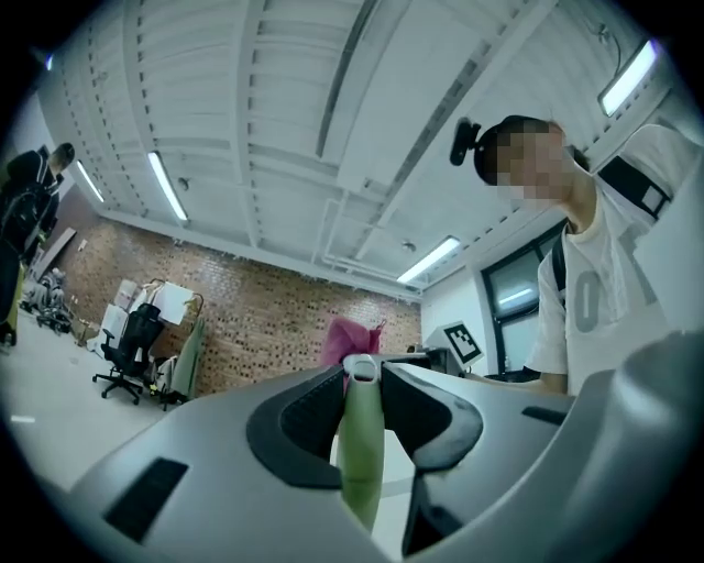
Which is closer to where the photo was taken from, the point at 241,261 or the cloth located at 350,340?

Looks like the cloth located at 350,340.

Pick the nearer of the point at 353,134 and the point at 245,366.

The point at 353,134 is closest.

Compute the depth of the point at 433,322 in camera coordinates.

Maybe 2.97 meters.

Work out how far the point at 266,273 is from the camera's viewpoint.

2.62 meters.

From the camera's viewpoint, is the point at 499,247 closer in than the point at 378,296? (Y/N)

Y

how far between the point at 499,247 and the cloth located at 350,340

About 2.81 meters, straight-line.

